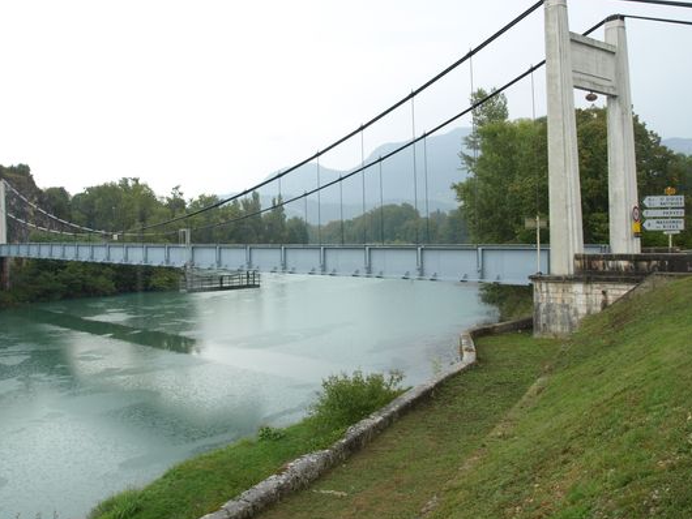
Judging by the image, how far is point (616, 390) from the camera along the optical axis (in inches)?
248

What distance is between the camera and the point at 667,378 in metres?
5.69

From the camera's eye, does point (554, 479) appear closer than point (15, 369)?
Yes

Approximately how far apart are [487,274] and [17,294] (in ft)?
126

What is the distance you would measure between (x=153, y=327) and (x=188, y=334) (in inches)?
127

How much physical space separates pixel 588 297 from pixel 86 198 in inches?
2441

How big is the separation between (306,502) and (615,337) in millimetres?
5887

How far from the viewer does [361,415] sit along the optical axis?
32.8 ft

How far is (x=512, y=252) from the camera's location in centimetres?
1695

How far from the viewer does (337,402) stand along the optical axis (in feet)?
33.4

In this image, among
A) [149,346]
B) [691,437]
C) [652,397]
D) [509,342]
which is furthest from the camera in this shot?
[149,346]

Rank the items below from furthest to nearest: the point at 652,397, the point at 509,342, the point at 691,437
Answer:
the point at 509,342, the point at 652,397, the point at 691,437

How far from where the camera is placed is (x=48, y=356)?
24299 millimetres

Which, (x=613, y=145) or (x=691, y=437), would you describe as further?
(x=613, y=145)

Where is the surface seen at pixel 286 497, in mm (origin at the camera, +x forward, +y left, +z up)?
(7010, 628, -2501)

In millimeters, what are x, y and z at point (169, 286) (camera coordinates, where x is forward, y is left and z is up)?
(53013, 14308, -2164)

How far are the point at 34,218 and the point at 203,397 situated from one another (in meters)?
49.8

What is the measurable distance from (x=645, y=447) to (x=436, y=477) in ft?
9.53

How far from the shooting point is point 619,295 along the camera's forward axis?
46.8 ft

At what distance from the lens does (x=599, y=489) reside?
412cm

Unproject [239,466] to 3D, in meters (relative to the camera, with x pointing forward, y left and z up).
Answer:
(10.05, 1.61, -3.13)

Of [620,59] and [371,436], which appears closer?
[371,436]

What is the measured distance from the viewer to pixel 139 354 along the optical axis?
24427 mm
